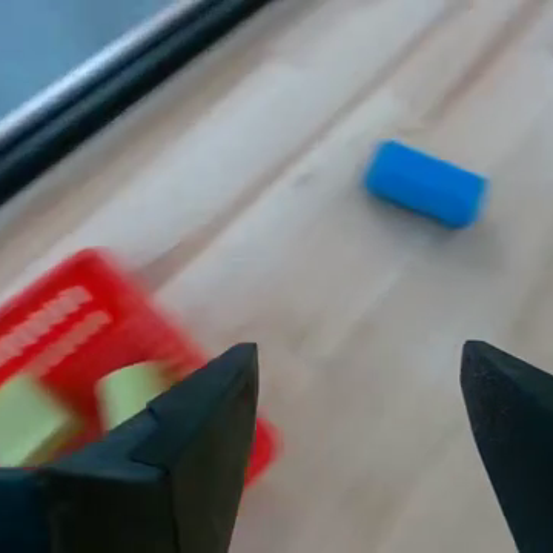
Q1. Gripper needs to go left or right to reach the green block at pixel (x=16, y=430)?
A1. left

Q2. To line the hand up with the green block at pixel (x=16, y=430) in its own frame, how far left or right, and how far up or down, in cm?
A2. left by 13.2cm / down by 6.8cm

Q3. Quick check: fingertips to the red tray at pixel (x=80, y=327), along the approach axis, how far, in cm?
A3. 10.8cm

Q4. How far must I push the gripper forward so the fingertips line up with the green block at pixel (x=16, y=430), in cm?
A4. 6.8cm

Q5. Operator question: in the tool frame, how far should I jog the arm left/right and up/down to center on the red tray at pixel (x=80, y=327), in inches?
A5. left by 4.7in / down by 1.7in

